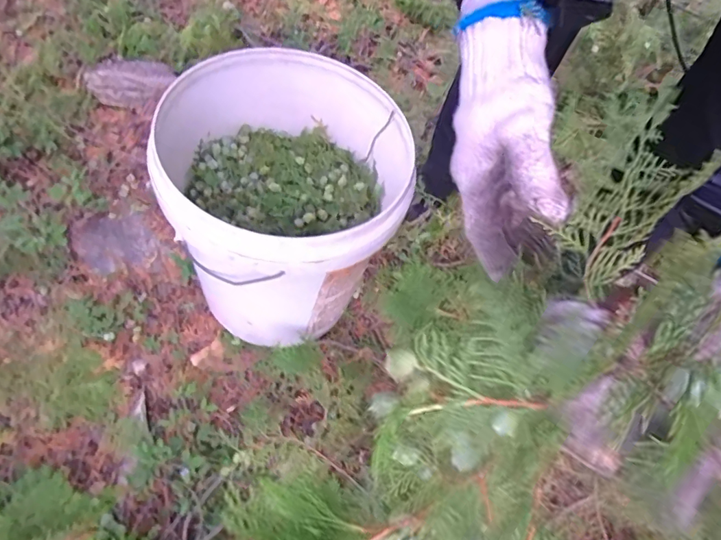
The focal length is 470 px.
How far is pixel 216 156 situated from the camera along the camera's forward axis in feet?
2.20

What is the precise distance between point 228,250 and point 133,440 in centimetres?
38.5

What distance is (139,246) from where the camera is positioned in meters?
0.83

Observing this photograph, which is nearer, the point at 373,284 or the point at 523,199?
the point at 523,199

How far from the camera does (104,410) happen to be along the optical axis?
713mm

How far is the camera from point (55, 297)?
76.5 centimetres

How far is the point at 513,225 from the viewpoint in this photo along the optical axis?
1.220ft

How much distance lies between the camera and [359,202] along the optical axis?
0.70m

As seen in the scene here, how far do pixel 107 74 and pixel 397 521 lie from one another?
3.304 ft

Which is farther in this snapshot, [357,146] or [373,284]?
[373,284]

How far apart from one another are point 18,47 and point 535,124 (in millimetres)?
1169

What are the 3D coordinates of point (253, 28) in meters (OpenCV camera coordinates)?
(-0.249, -0.563, 1.104)

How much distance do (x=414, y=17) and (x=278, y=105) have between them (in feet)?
2.26

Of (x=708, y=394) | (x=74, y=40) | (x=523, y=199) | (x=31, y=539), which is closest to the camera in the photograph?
(x=708, y=394)

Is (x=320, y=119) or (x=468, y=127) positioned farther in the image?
(x=320, y=119)

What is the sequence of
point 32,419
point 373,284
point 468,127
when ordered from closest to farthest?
point 468,127 < point 32,419 < point 373,284

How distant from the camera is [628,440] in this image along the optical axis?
246 millimetres

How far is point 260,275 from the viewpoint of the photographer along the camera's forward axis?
1.694 feet

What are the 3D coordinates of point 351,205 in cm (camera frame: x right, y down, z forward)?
(-1.3, -9.6, 70.1)

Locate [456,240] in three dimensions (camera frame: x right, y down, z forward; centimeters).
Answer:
(18.6, -5.7, 91.9)

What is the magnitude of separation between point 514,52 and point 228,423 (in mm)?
651

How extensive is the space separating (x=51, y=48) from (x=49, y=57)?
3.4cm

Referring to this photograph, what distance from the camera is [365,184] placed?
70.9cm
